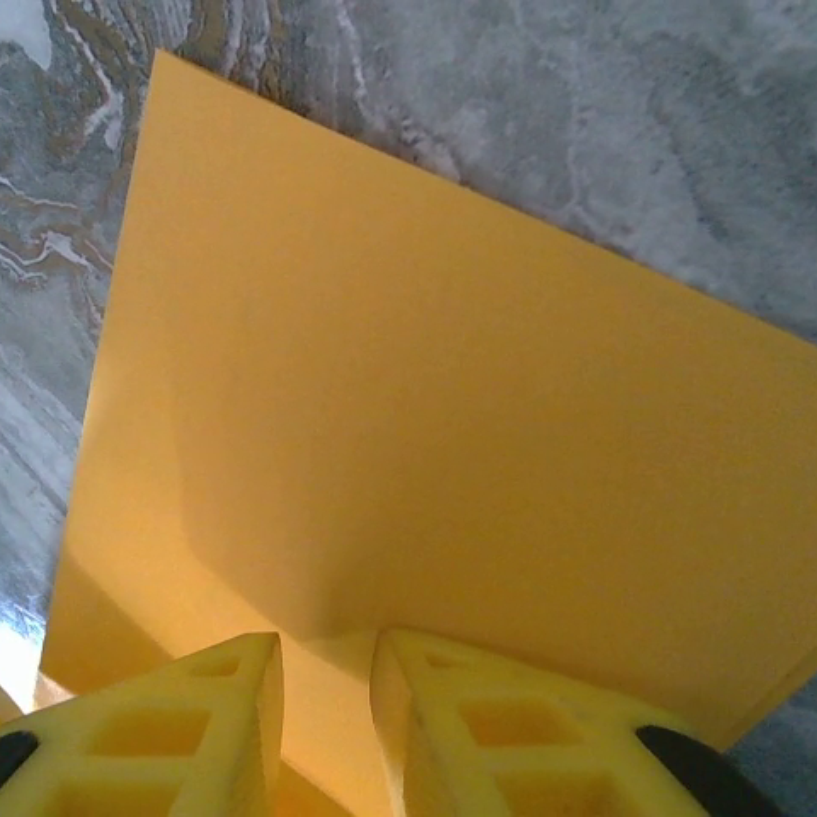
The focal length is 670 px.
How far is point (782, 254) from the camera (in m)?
0.057
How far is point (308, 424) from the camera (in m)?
0.089
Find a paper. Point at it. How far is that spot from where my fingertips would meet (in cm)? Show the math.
Where the fingertips would meet: at (338, 661), depth ≈ 9.3 cm
Paper: at (465, 424), depth ≈ 7.6 cm
Ahead = object depth − fingertip depth = 7.6 − 9.3 = -1.7 cm
Right of the fingertips ≈ 1.4 cm
Down from the fingertips ≈ -3.4 cm
Straight-line distance = √(ahead² + right² + down²) = √((-1.7)² + 1.4² + (-3.4)²) = 4.1 cm
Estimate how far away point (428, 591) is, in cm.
8.5
